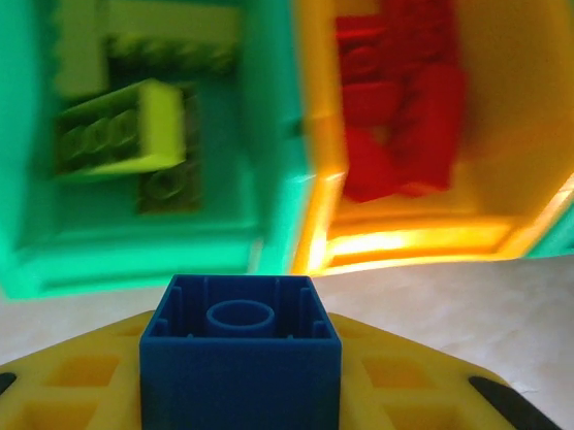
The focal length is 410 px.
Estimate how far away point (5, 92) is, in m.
0.15
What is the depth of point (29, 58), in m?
0.18
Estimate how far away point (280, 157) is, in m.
0.15
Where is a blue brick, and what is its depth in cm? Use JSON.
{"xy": [242, 352], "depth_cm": 6.2}
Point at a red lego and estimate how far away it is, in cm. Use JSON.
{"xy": [425, 130], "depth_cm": 20.0}
